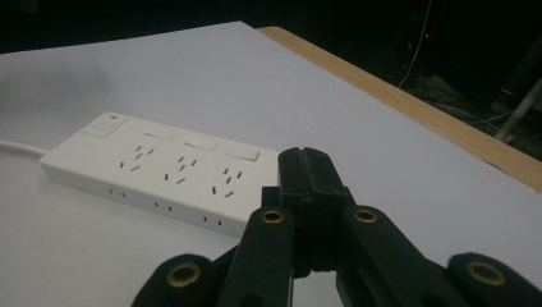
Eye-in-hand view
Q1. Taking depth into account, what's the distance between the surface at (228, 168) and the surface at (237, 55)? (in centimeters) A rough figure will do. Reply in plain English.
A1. The vector from the surface at (228, 168) to the surface at (237, 55) has a length of 31cm.

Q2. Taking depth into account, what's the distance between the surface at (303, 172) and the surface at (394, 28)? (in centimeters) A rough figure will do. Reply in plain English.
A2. The vector from the surface at (303, 172) to the surface at (394, 28) has a length of 174cm.

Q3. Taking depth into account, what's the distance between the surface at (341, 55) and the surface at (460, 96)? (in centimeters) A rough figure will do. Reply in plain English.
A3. The vector from the surface at (341, 55) to the surface at (460, 96) has a length of 88cm.

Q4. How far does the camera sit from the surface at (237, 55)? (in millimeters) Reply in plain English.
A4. The distance from the camera to the surface at (237, 55) is 494mm.

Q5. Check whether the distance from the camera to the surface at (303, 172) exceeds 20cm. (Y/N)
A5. N.

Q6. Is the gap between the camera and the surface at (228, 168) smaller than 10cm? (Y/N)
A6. N.

